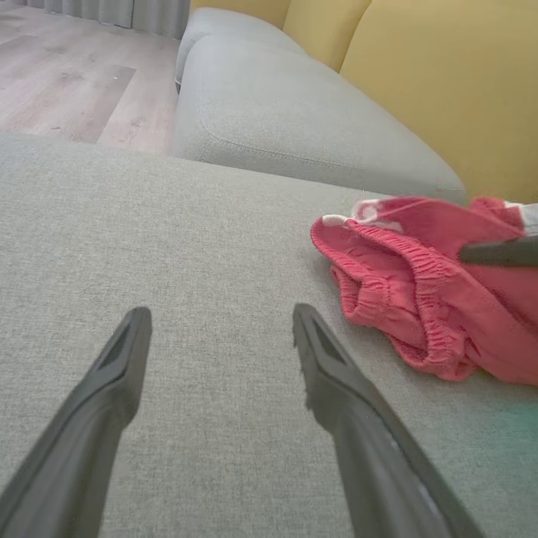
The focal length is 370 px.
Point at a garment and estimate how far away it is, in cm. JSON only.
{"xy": [451, 299], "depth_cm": 21.1}
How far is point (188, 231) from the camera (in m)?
0.282
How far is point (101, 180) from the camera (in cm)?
32.1
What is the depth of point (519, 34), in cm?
68.1
